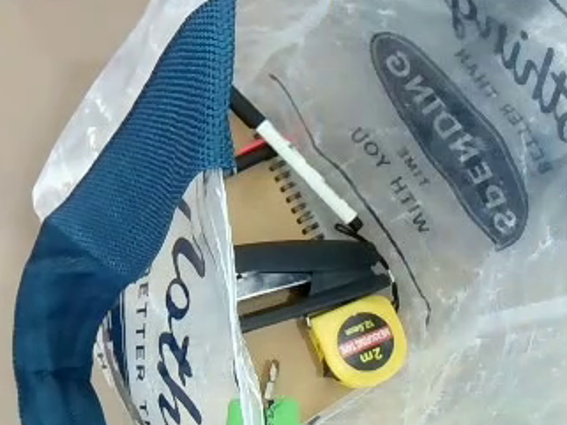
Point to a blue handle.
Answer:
(87, 334)

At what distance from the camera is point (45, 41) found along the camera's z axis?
46.0 centimetres

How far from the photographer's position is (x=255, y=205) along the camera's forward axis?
391 mm

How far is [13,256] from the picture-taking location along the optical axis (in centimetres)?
39.5

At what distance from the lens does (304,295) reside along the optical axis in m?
0.386

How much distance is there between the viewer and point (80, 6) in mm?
483

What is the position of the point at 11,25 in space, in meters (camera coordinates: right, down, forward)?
(-0.207, -0.150, 0.454)

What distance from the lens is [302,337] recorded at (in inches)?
15.34

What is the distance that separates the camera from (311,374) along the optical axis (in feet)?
1.286

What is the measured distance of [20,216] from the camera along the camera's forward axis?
0.406m
